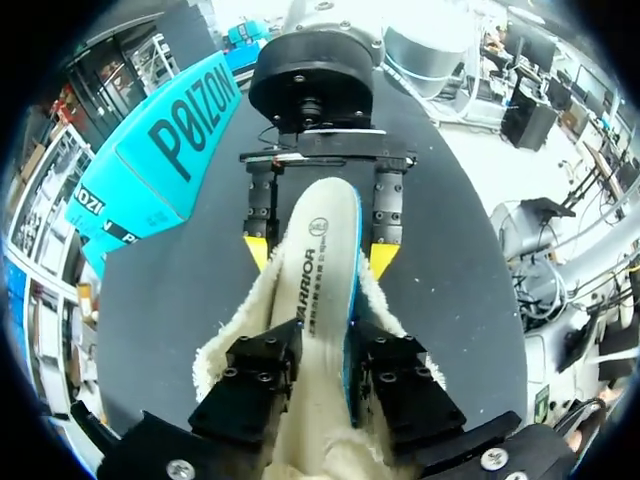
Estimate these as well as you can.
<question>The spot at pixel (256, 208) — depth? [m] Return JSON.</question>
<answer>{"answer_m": 0.153}</answer>
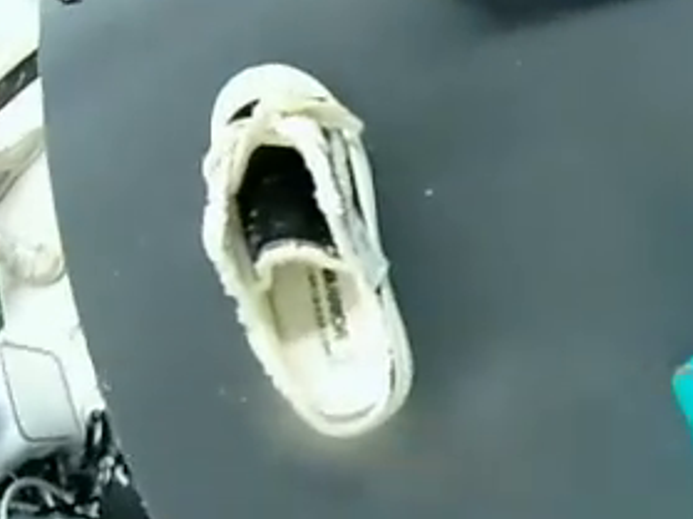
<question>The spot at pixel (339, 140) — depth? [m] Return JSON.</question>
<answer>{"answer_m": 0.332}</answer>
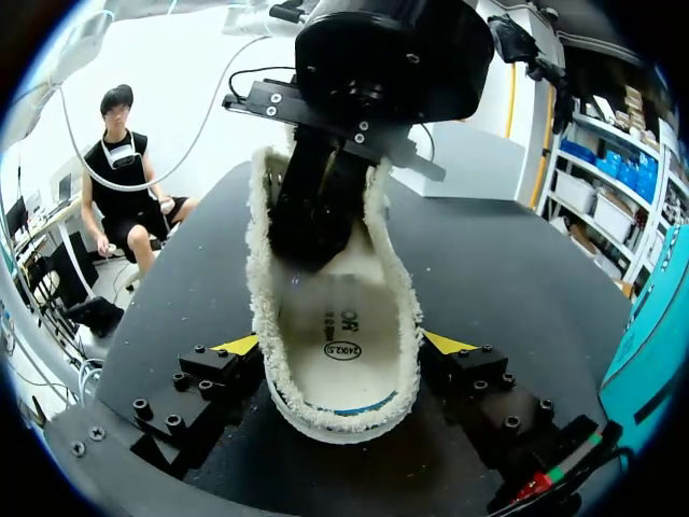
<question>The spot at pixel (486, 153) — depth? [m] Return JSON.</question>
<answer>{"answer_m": 0.342}</answer>
